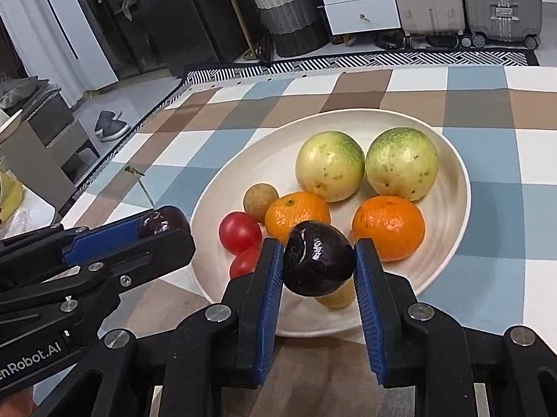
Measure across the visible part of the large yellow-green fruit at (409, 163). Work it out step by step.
True size: about 5.1 cm
Opposite edges: (366, 156), (437, 169)
Apparent size = sqrt((437 - 366)^2 + (169 - 156)^2) = 72 px
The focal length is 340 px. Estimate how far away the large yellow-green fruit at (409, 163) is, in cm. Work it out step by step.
Distance from the camera = focal length * true size / apparent size = 340 * 5.1 / 72 = 24.1 cm
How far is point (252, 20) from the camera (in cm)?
219.9
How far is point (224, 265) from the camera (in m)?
0.249
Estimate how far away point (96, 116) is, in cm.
256.5
